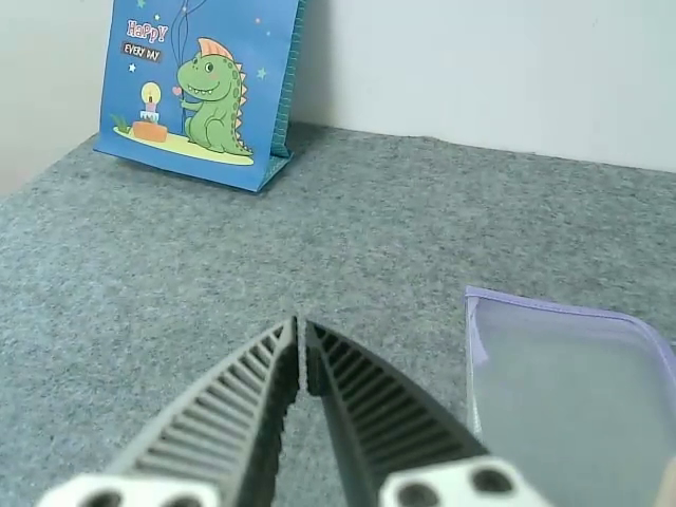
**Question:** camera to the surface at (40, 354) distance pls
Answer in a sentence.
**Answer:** As far as I can tell, the surface at (40, 354) is 33.1 centimetres from the camera.

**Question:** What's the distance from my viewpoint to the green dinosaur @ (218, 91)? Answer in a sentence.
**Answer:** The range from the camera to the green dinosaur @ (218, 91) is 44.6 centimetres.

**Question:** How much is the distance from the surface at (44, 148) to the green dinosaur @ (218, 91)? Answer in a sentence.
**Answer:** A straight line from the surface at (44, 148) to the green dinosaur @ (218, 91) would be 43.5 centimetres long.

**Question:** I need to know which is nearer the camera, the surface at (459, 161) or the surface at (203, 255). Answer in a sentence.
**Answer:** Of the surface at (459, 161) and the surface at (203, 255), the shallower in depth is the surface at (203, 255).

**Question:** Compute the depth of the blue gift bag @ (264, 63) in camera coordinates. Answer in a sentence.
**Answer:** The camera is separated from the blue gift bag @ (264, 63) by 43.2 centimetres.

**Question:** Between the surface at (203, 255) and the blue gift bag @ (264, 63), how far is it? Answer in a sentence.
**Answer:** distance from the blue gift bag @ (264, 63) to the surface at (203, 255) is roughly 18.2 centimetres

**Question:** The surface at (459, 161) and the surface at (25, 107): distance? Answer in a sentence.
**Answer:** The segment joining the surface at (459, 161) and the surface at (25, 107) has a length of 61.6 centimetres.

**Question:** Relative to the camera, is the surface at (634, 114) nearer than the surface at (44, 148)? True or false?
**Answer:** True

